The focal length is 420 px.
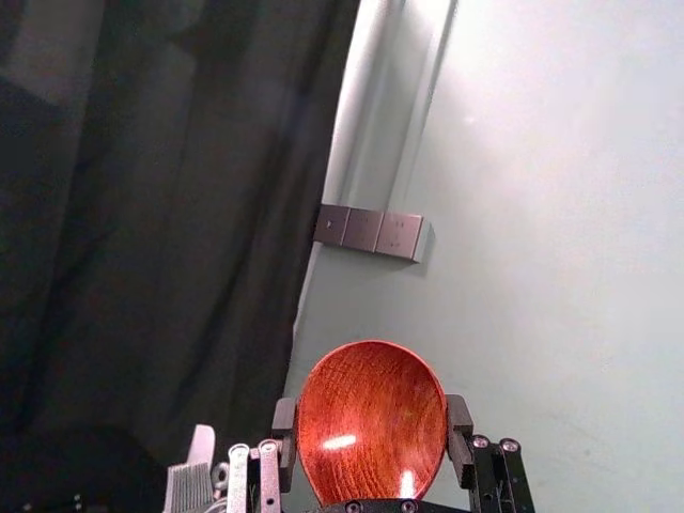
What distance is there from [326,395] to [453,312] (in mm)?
649

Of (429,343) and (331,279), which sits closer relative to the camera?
(429,343)

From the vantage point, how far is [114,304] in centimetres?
77.7

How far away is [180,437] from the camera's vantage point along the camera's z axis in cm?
89.3

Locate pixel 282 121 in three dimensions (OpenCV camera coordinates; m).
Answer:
(-0.128, -0.297, 0.916)

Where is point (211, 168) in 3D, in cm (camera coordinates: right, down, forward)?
(-26.0, -17.8, 83.9)

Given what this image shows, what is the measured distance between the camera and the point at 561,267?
681 millimetres

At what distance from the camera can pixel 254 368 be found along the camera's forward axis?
93.7 centimetres

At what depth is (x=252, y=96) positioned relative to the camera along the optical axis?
34.34 inches

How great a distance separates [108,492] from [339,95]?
91.1cm

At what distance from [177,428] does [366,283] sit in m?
0.51

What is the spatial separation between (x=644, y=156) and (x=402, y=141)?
439mm

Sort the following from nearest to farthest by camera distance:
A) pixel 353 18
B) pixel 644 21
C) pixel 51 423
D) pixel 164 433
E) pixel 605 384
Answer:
pixel 605 384 < pixel 644 21 < pixel 51 423 < pixel 164 433 < pixel 353 18

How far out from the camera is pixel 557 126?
72.1cm

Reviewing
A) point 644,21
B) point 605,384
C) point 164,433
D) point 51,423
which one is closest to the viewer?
point 605,384

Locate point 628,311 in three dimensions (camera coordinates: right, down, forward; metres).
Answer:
(0.425, 0.080, 0.617)

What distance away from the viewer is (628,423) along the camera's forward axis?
59.5 cm

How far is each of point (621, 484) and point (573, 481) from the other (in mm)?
61

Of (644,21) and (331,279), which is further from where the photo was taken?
(331,279)

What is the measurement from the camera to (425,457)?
0.507 ft

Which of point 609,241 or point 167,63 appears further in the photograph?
point 167,63

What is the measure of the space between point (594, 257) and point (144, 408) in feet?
2.87

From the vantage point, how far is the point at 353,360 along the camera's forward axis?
0.548 ft
